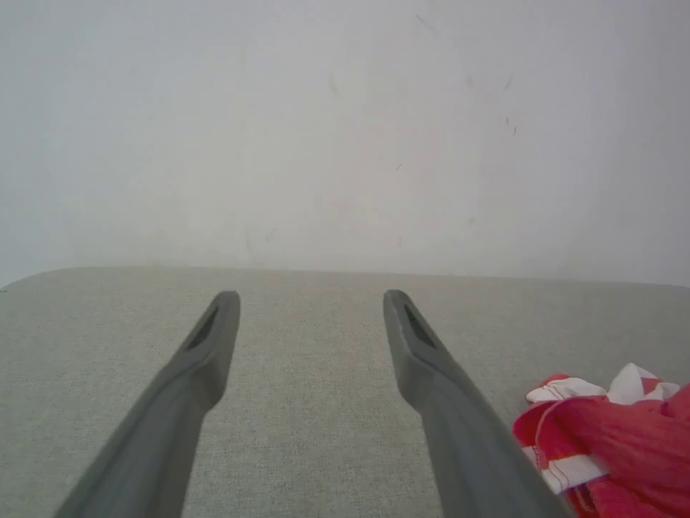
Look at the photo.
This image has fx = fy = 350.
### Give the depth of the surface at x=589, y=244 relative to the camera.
71.9 centimetres

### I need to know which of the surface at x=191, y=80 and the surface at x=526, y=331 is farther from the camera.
the surface at x=191, y=80

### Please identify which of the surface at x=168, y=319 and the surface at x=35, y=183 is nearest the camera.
the surface at x=168, y=319

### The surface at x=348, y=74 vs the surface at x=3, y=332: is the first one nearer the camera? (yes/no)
no

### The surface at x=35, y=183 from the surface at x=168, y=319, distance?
37.4 centimetres

